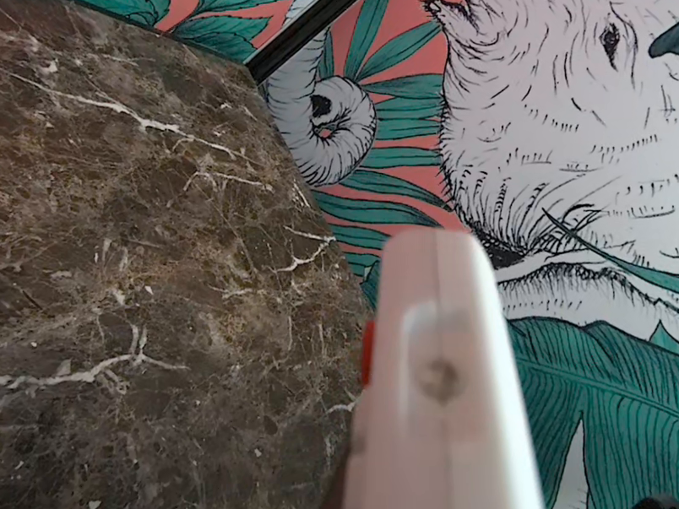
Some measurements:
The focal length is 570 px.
the point at (559, 127) camera distance: 0.754 metres
the point at (497, 141) camera distance: 0.799 metres
the point at (668, 131) camera distance: 0.686 metres
the point at (292, 217) camera distance: 0.777 metres
